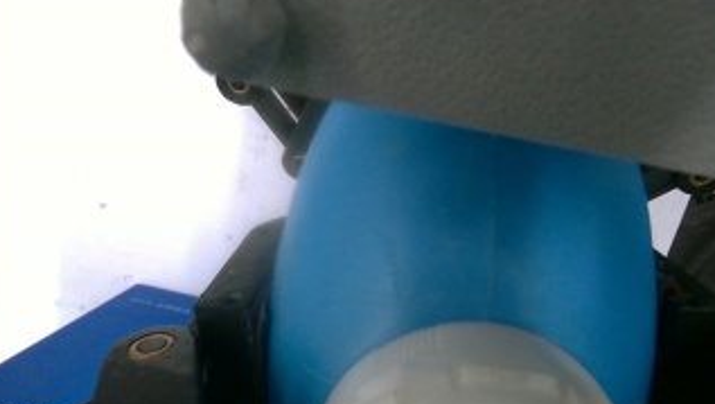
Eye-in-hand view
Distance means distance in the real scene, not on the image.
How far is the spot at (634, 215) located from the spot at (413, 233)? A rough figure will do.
approximately 3 cm

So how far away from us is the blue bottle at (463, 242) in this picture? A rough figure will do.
approximately 6 cm

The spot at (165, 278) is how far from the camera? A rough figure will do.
approximately 39 cm

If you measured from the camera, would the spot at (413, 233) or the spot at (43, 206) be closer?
the spot at (413, 233)

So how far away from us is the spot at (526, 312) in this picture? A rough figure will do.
approximately 6 cm

